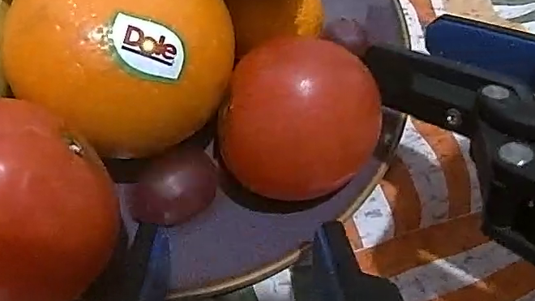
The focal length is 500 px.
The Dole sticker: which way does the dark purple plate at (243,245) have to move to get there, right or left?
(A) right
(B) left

(B) left

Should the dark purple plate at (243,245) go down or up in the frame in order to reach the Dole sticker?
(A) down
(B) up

(B) up

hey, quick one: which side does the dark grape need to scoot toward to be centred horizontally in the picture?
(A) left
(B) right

(B) right

